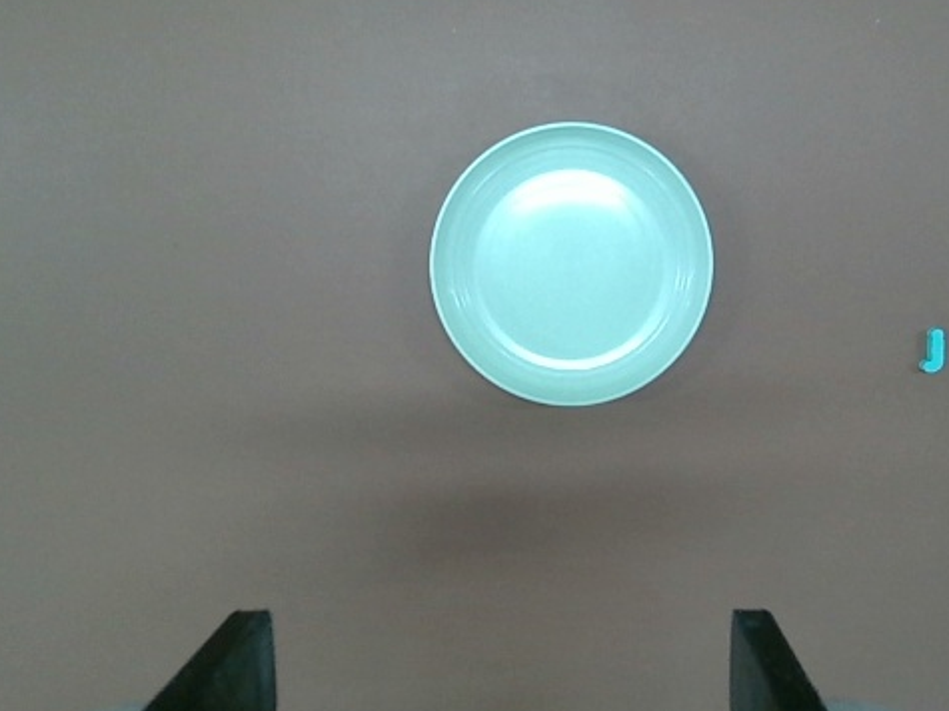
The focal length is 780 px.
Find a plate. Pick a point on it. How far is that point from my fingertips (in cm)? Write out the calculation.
Where the fingertips would meet: pixel (505, 626), depth ~ 16.4 cm
Plate: pixel (572, 240), depth ~ 55.8 cm
Ahead = object depth - fingertip depth = 55.8 - 16.4 = 39.4 cm
Right of the fingertips ~ 2.4 cm
Down from the fingertips ~ -13.0 cm
Distance = sqrt(ahead**2 + right**2 + down**2) = sqrt(39.4**2 + 2.4**2 + (-13.0)**2) = 41.6 cm
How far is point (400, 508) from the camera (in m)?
0.583
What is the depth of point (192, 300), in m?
0.559
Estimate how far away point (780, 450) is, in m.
0.588
